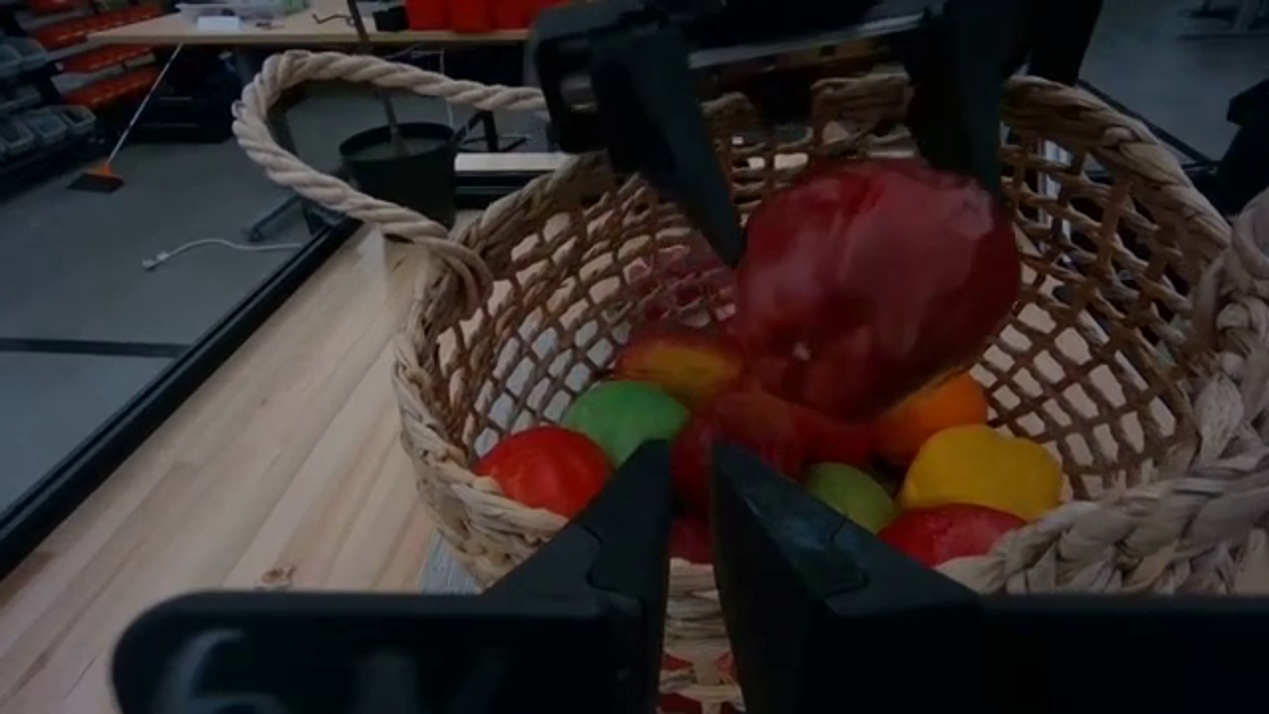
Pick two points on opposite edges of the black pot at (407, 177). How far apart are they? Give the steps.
Physical size ≈ 10.5 cm
Edges: (349, 175), (455, 175)
Size in pixels = 455 − 349 = 106 px
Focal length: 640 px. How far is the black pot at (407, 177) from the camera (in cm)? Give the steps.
Distance from the camera = focal length × physical size ÷ size in pixels = 640 × 10.5 ÷ 106 = 63.4 cm
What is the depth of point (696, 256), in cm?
36.3
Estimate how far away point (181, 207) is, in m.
3.346
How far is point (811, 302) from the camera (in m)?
0.174
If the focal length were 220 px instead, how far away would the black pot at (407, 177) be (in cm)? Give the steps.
Distance from the camera = focal length × physical size ÷ size in pixels = 220 × 10.5 ÷ 106 = 21.8 cm
